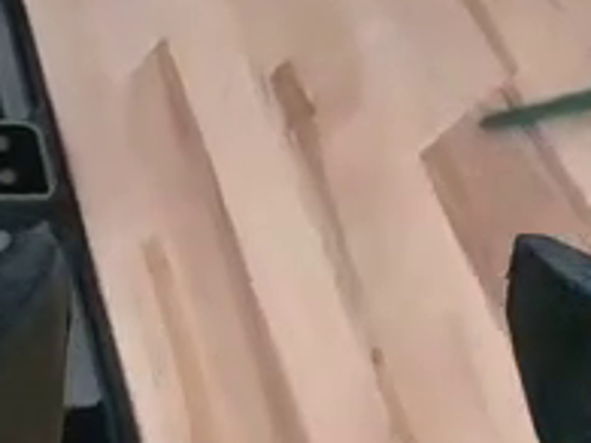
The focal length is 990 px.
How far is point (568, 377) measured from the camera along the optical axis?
0.096m

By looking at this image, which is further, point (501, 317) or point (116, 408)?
point (116, 408)

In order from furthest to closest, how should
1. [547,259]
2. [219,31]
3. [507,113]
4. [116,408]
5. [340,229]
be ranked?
[116,408] > [219,31] > [340,229] > [507,113] > [547,259]

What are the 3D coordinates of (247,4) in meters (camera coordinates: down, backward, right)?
(-0.082, -0.364, -0.019)

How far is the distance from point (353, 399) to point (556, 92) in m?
0.118

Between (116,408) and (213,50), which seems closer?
(213,50)

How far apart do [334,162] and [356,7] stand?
0.052 meters

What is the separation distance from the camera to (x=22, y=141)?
0.458 metres

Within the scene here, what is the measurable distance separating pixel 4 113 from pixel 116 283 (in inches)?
5.29

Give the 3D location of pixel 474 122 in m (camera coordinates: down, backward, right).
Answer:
(-0.029, -0.286, 0.051)

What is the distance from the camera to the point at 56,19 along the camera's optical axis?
47.9cm

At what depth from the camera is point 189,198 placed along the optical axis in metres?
0.389

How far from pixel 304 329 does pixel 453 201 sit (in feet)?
0.252

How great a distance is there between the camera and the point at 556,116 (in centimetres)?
26.6

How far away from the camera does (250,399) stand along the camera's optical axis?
36.0 centimetres

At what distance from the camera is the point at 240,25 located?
367 mm

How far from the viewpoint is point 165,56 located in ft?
1.324

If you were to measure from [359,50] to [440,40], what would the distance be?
34 millimetres

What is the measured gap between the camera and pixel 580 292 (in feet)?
0.302

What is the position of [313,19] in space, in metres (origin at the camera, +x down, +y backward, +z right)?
(-0.070, -0.336, 0.006)

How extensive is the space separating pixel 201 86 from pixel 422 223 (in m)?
0.125

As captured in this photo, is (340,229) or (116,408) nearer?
(340,229)

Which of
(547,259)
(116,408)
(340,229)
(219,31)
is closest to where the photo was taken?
(547,259)
